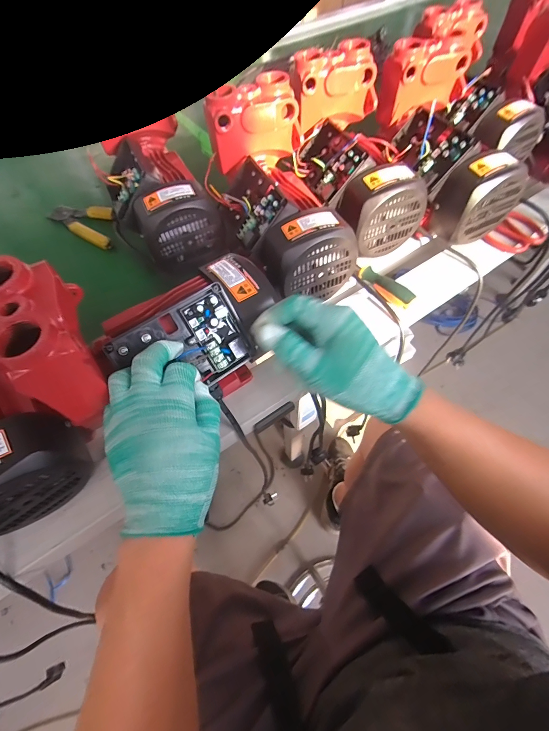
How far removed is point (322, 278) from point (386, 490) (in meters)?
0.350

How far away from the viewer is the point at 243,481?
106.3 centimetres

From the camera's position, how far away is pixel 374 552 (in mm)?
443

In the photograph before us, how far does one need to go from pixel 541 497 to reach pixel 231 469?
92.8cm

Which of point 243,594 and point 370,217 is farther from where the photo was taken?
point 243,594

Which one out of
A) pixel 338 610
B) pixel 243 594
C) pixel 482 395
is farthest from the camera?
pixel 482 395

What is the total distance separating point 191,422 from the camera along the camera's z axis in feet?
0.854

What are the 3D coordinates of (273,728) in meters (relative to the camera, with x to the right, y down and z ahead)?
(-0.002, 0.407, 0.358)

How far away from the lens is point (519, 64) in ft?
1.859

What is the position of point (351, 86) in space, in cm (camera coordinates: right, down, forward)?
(11.3, -40.8, 46.7)

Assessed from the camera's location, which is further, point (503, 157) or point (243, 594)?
point (243, 594)

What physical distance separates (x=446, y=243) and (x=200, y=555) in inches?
39.95

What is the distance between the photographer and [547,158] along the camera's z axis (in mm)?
586

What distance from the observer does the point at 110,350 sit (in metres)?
0.289

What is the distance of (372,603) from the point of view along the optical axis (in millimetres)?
401

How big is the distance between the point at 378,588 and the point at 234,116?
2.038ft

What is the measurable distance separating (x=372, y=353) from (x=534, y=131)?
1.977 ft

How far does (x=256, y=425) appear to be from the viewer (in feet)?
1.359

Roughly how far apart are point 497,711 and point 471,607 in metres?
0.177

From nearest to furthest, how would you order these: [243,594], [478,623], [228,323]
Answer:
1. [228,323]
2. [478,623]
3. [243,594]

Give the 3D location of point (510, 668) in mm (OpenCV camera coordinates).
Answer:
(219, 282, 297)

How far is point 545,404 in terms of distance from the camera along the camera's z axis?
4.066 ft

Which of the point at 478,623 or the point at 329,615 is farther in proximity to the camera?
the point at 329,615
